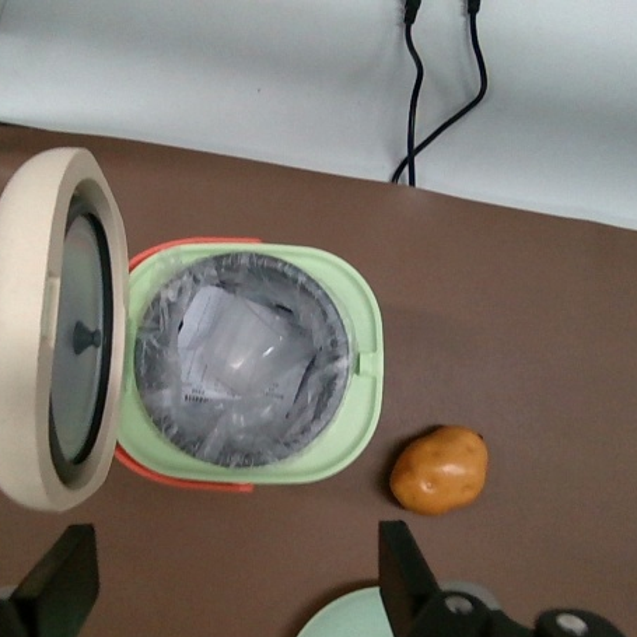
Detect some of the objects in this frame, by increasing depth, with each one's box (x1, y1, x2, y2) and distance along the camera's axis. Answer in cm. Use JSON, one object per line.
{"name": "clear plastic bag", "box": [134, 252, 351, 468], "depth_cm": 34.8}
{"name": "orange potato", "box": [389, 426, 489, 515], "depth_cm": 46.2}

